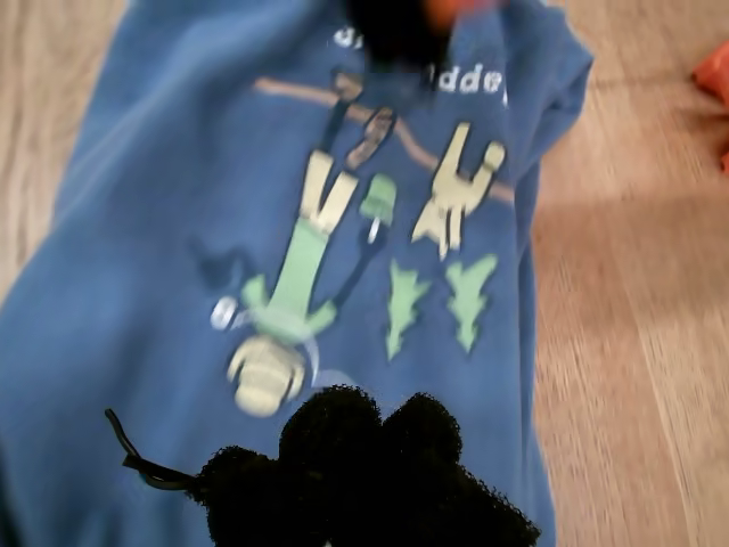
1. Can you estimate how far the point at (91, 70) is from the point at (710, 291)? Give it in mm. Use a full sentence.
The actual distance between the point at (710, 291) and the point at (91, 70) is close to 332 mm.
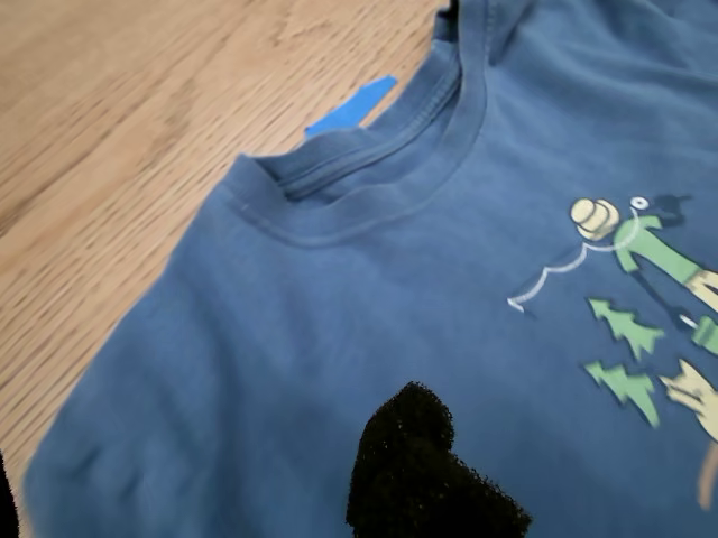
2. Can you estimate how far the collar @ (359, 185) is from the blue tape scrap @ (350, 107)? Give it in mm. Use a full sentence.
The actual distance between the blue tape scrap @ (350, 107) and the collar @ (359, 185) is close to 53 mm.
